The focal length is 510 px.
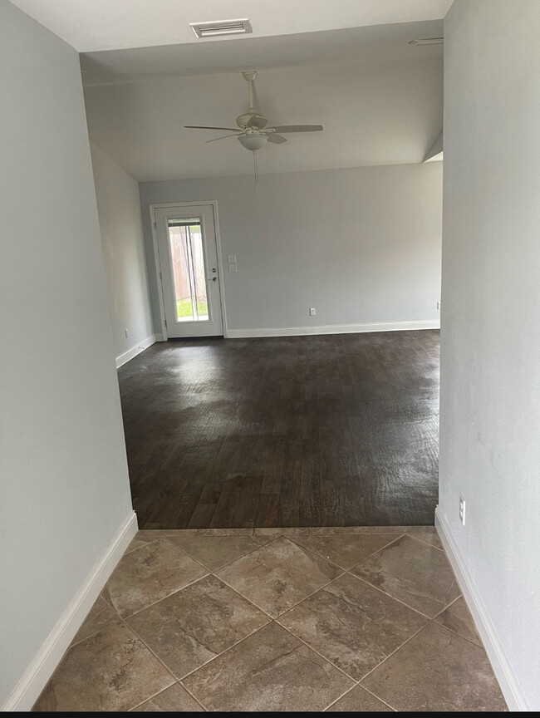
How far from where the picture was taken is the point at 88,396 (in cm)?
222

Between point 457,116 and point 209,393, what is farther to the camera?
point 209,393

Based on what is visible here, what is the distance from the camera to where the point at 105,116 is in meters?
5.71

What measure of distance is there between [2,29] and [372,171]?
6.54 metres

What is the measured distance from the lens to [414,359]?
621 centimetres

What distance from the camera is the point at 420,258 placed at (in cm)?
775

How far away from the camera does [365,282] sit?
7875 millimetres

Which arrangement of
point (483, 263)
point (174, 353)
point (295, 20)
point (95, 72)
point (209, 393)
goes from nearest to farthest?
point (483, 263) < point (295, 20) < point (95, 72) < point (209, 393) < point (174, 353)

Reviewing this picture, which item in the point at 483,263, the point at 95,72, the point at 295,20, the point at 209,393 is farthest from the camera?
the point at 209,393

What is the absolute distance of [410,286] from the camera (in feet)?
25.7

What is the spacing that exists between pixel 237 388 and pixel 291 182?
3763mm

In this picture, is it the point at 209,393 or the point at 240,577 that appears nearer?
the point at 240,577

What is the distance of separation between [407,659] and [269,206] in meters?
6.84

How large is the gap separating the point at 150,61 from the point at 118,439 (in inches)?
72.4

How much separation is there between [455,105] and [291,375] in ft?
13.1

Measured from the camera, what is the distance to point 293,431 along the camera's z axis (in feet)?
13.3

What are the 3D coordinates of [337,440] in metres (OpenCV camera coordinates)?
(0.51, 0.61, 3.81)

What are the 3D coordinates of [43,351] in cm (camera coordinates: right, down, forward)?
(-82, -3, 185)

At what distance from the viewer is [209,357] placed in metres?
6.97

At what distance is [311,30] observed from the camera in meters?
2.17

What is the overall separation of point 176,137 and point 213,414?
371cm

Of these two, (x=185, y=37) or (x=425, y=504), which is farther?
(x=425, y=504)

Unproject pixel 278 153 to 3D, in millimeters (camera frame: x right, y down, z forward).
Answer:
(119, -2801, 6945)
